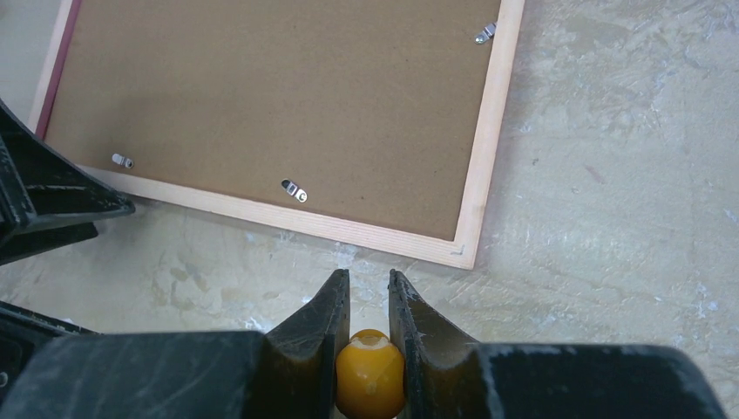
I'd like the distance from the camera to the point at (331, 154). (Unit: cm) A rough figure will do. 28 centimetres, roughly.
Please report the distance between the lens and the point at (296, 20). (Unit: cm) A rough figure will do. Somewhere near 30 centimetres.
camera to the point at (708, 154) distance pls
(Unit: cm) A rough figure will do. Roughly 22 centimetres.
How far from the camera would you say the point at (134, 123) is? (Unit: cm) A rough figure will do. I'd estimate 34 centimetres.
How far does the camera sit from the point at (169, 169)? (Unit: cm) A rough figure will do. Somewhere near 32 centimetres.
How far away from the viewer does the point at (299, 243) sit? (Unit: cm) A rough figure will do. Depth: 29 centimetres.
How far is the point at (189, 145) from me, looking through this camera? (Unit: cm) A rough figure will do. Somewhere near 32 centimetres.
